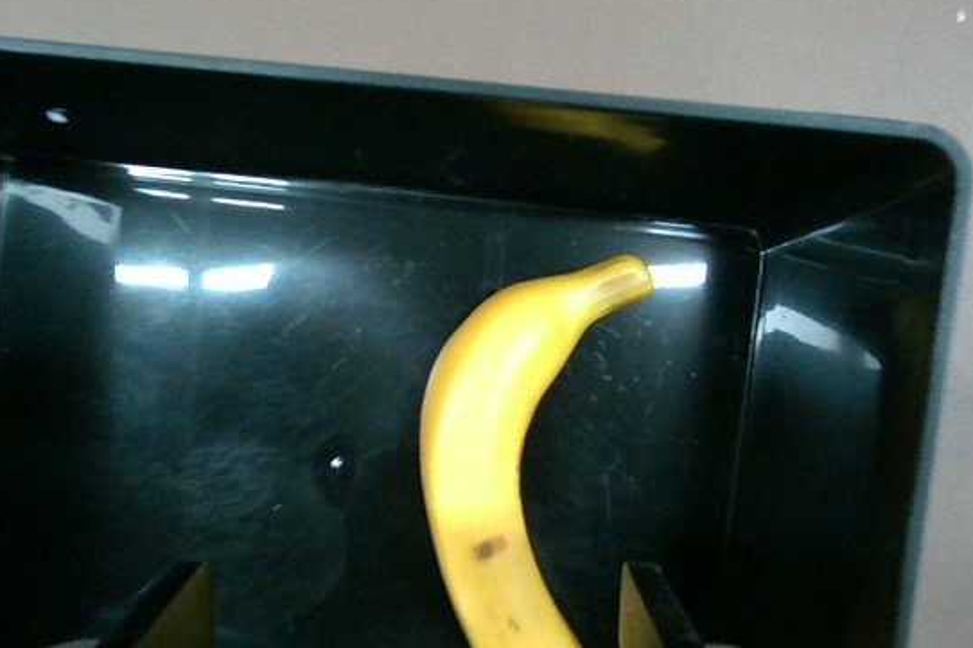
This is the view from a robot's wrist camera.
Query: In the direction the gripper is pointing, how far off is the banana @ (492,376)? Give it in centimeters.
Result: Approximately 6.7 centimeters.
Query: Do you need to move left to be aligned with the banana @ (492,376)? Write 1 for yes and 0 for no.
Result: 0
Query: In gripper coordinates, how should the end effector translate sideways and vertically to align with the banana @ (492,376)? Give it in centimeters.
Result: Right 2.1 centimeters; up 4.5 centimeters.
